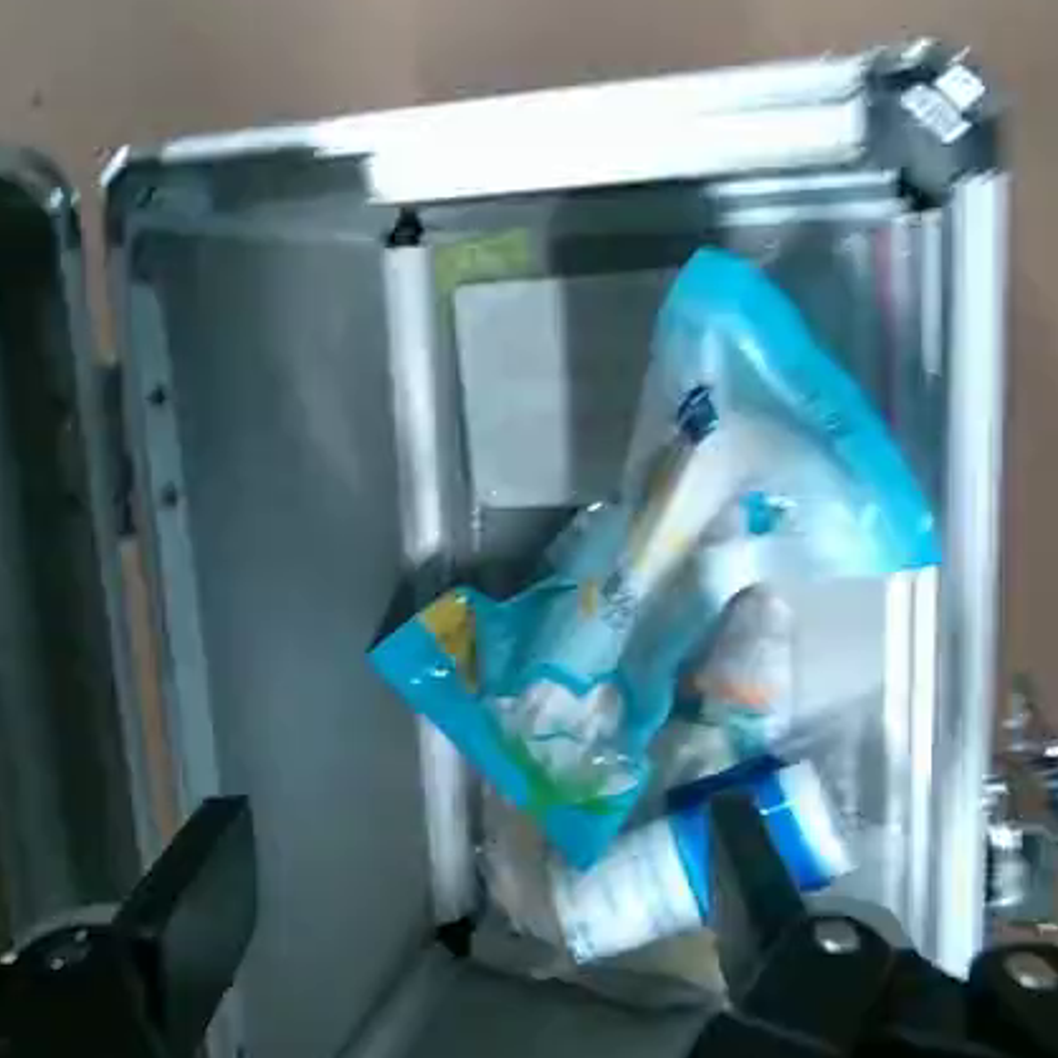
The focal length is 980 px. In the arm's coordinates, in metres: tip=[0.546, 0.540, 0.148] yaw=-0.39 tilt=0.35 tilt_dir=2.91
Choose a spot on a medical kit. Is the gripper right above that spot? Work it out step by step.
Medical kit: at (973, 499)
Spot straight below the gripper: (645, 621)
Error right in the picture: about 0.068 m
Error up in the picture: about 0.052 m
Picture right, in the arm's axes = (cos(yaw), sin(yaw)) = (cos(-0.39), sin(-0.39)) = (0.925, -0.380)
Picture up, in the arm's axes = (-sin(yaw), cos(yaw)) = (0.380, 0.925)
Move = error right * picture right + error up * picture up = 0.068 * (0.925, -0.380) + 0.052 * (0.380, 0.925) = (0.083, 0.022) m
Target = tip + move = (0.546, 0.540) + (0.083, 0.022) = (0.629, 0.562) m
Length of the move = sqrt(0.083^2 + 0.022^2) = 0.086 m
Lined up (within 0.02 m)? 0.086 >= 0.02, so no
